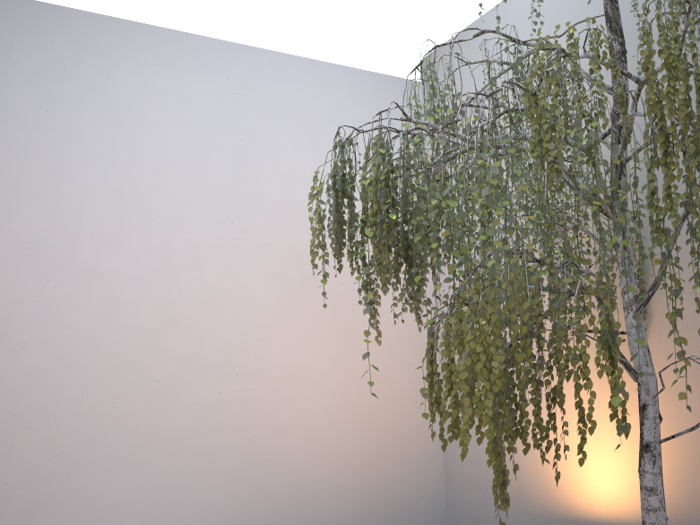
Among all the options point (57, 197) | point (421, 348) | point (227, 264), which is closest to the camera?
point (57, 197)

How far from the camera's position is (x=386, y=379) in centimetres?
496

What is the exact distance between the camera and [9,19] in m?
4.45

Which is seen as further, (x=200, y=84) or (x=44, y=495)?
(x=200, y=84)

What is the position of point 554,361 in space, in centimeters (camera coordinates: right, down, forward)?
(59, 29, 213)

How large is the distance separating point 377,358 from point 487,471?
3.34ft

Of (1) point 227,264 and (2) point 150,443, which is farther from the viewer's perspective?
(1) point 227,264

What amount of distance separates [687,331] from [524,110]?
158 cm

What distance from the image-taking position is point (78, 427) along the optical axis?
13.8 feet

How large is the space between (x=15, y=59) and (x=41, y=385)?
164 cm

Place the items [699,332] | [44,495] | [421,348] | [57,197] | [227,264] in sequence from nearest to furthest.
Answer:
[699,332]
[44,495]
[57,197]
[227,264]
[421,348]

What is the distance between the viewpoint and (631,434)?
3.51 metres

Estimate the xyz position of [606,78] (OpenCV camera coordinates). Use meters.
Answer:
(1.28, -0.97, 3.79)

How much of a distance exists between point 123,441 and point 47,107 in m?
1.75

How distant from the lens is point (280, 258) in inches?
190

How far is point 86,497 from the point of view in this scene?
4170 mm

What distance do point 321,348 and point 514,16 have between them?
7.60 ft

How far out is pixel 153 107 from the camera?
4666 millimetres

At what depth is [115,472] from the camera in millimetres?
4239

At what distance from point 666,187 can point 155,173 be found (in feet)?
10.5

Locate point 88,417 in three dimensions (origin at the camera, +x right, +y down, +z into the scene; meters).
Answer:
(-1.25, 0.79, 4.24)

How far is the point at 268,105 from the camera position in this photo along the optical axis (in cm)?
496

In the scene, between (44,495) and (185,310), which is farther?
(185,310)
